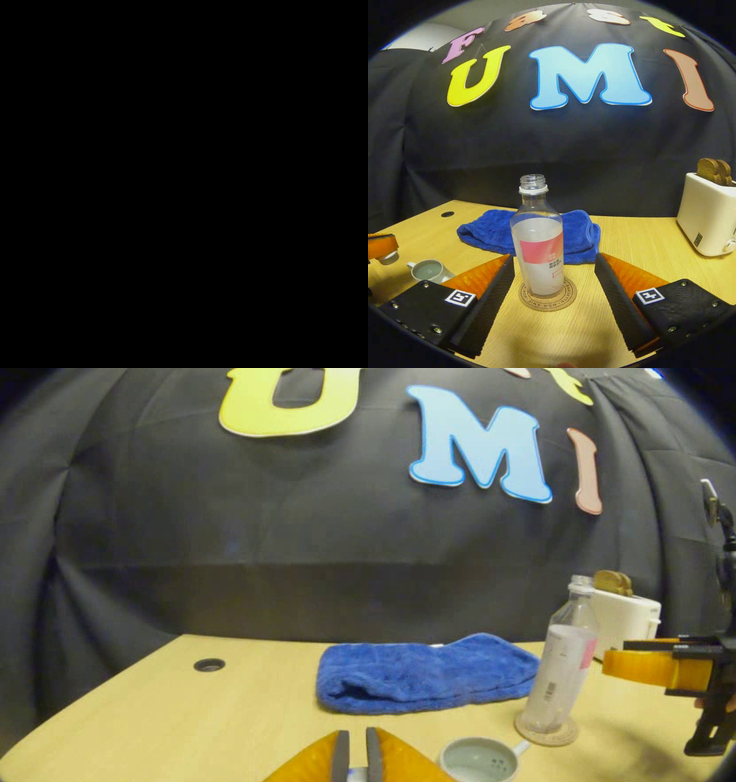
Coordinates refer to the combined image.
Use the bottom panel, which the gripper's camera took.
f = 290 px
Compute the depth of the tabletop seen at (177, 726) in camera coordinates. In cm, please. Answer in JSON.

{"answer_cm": 24.5}

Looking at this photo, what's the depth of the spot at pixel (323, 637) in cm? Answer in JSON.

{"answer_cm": 59.3}

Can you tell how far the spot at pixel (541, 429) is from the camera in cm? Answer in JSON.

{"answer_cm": 60.1}

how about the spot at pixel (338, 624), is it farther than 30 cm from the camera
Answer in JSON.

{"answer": true}

